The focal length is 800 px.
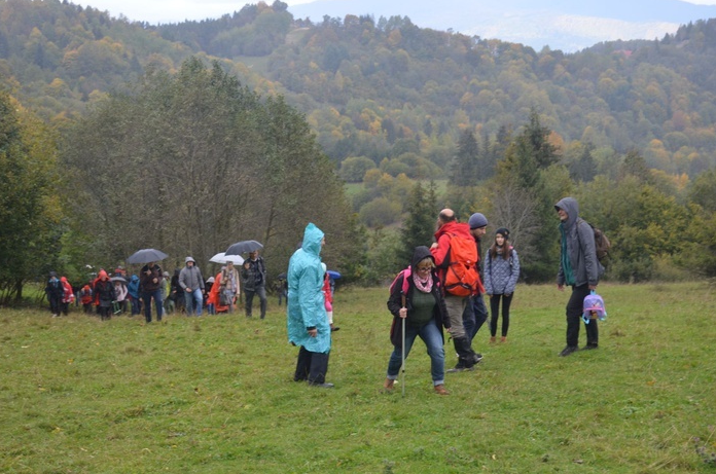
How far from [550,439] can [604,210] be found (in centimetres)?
6126

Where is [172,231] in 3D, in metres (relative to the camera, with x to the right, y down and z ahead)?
(-8.83, -0.24, 38.17)

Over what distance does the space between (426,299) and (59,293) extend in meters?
21.4

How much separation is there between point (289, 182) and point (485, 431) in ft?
127

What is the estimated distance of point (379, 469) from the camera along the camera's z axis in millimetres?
7119

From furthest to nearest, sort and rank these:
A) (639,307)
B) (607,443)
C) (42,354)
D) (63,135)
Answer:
(63,135) → (639,307) → (42,354) → (607,443)

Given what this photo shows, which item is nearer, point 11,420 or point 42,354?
point 11,420

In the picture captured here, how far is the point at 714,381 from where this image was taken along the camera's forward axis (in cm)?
916

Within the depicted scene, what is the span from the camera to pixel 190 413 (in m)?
9.63

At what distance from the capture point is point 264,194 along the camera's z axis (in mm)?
42422

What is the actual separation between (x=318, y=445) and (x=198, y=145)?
102 feet

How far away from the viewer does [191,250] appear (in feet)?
124

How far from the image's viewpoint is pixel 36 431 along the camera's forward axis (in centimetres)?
911

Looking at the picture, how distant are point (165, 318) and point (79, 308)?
47.6 ft

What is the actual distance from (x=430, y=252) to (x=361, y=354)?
4.06 m

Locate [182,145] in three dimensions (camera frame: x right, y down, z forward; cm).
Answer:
(-815, -426, 3733)

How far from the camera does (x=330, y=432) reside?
8.46 m

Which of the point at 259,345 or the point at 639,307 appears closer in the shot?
the point at 259,345

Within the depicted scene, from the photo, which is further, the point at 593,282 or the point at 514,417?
the point at 593,282

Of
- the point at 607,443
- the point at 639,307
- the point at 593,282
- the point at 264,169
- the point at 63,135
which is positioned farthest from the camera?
the point at 63,135

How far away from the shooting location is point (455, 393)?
383 inches

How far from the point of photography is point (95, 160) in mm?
49037

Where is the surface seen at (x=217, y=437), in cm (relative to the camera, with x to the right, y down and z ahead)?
(-149, 213, 855)
